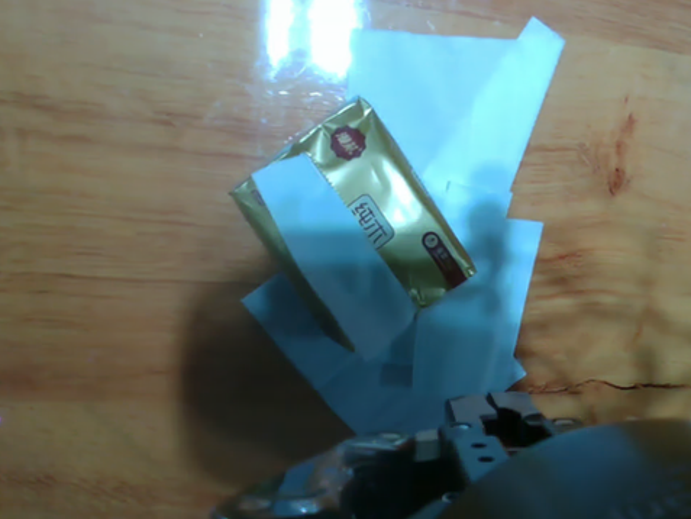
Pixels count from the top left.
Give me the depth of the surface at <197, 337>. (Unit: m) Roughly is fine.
0.42
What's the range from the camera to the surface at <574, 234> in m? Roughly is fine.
0.42
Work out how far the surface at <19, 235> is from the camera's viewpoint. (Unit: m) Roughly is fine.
0.40
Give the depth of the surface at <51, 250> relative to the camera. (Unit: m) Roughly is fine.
0.41
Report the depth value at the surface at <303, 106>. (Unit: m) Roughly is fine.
0.40
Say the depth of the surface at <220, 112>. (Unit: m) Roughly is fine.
0.40
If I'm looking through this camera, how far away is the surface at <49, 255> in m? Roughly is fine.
0.41
